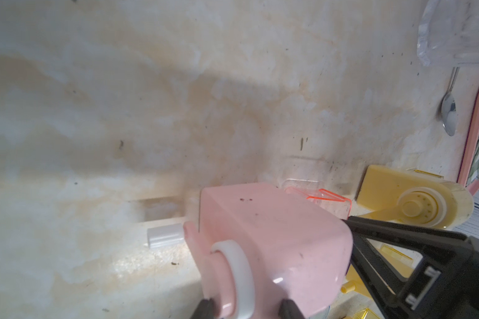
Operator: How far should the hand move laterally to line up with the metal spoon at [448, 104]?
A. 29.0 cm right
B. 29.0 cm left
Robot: A.
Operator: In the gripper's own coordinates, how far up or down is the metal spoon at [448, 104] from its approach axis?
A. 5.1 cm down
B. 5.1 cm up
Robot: B.
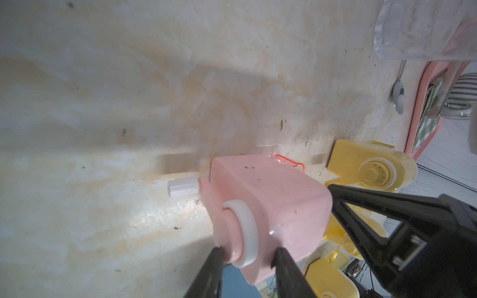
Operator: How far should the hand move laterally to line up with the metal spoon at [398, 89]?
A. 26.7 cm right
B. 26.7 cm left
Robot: A.
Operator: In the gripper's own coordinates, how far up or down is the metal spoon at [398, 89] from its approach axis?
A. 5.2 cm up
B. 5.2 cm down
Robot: A.
